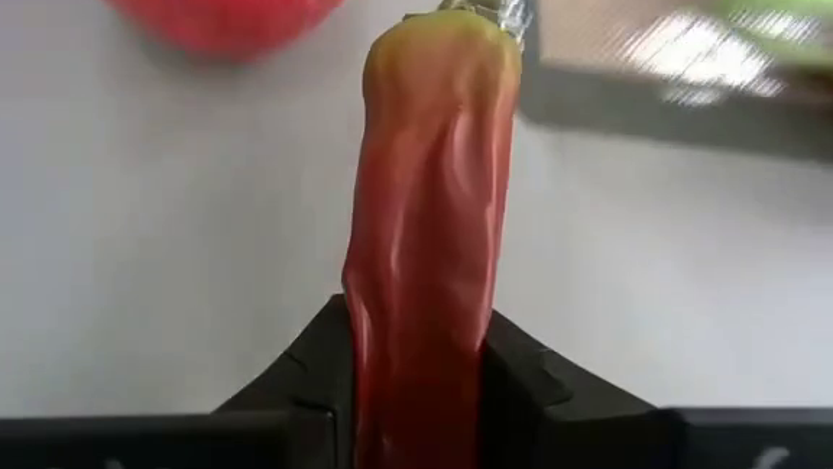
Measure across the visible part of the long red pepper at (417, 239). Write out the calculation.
Physical size ~ 2.6 cm
Edges: (351, 233), (498, 248)
Size in the image = sqrt((498 - 351)**2 + (248 - 233)**2) = 148 px
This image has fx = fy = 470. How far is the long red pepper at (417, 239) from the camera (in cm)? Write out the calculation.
Depth = focal length * physical size / size in the image = 470 * 2.6 / 148 = 8.3 cm
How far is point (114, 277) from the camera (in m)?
0.131
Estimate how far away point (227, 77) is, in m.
0.150
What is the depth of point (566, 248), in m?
0.159
